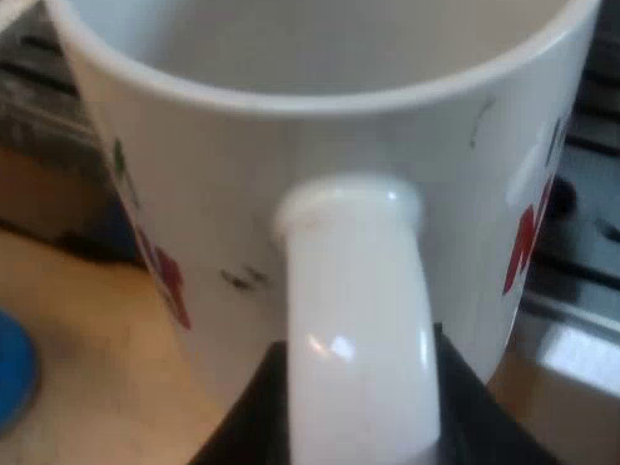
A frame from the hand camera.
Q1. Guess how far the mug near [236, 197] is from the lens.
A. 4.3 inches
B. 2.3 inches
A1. A.

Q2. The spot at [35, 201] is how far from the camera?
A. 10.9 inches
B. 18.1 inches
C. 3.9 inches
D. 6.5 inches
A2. A.

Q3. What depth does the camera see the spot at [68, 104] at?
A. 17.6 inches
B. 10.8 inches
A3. B.

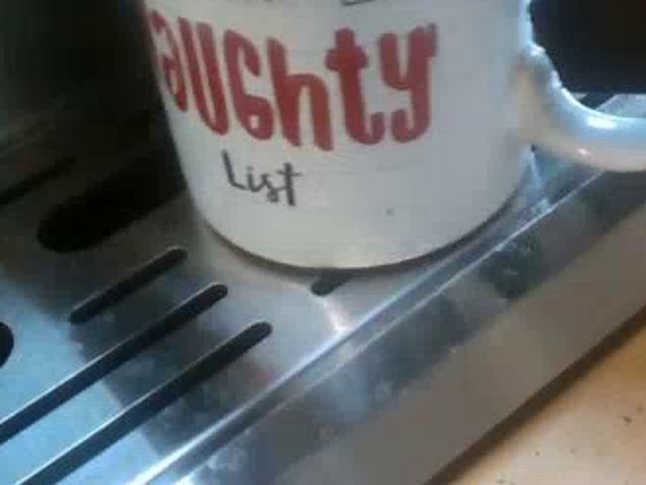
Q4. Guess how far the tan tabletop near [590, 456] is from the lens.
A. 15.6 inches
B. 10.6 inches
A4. B.

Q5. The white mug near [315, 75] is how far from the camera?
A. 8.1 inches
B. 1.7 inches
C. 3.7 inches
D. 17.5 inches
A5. A.

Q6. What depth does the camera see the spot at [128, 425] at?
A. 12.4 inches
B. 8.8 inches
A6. B.

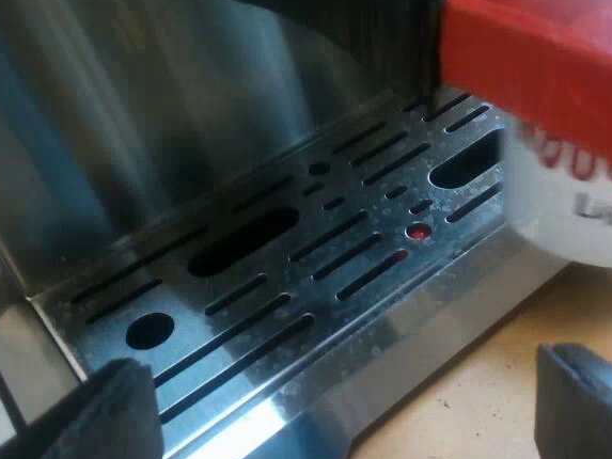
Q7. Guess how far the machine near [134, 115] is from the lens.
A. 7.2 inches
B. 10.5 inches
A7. B.

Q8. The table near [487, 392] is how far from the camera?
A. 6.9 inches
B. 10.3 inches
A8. B.

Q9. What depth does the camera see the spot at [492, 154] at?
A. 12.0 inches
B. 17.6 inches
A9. A.

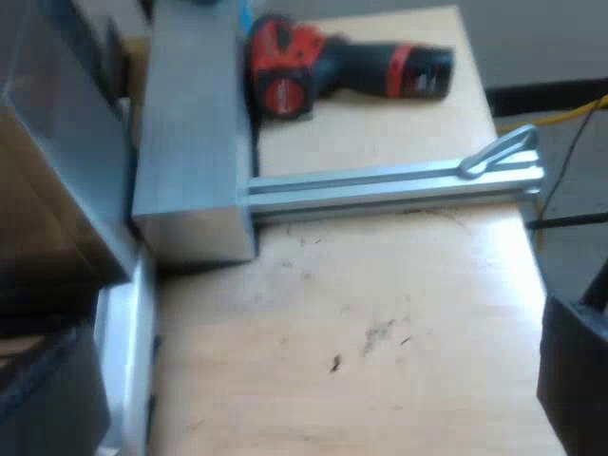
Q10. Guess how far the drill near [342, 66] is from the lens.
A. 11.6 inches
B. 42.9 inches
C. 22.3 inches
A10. C.

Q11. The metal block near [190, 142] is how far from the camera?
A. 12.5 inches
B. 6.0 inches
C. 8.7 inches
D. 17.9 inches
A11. D.

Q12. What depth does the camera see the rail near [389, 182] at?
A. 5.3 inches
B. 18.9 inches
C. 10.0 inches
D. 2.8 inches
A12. B.

